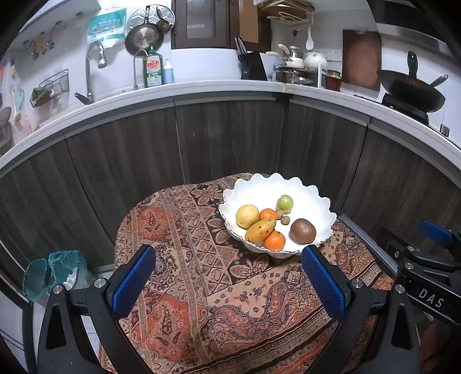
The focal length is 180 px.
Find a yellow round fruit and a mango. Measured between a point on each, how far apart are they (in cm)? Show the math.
Yellow round fruit: at (247, 216), depth ≈ 40.0 cm
Mango: at (260, 229), depth ≈ 34.5 cm
Offset in the image plane ≈ 2.8 cm
Depth offset = 40.0 − 34.5 = 5.5 cm
Total distance = √(offset in the image plane² + depth offset²) = √(2.8² + 5.5²) = 6.2 cm
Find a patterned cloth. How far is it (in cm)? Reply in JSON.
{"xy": [201, 276], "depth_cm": 32.9}
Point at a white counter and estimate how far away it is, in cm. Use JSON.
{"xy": [201, 89], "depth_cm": 48.6}
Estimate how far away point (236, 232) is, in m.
0.386
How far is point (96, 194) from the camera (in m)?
0.529
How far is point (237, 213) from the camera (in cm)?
41.5
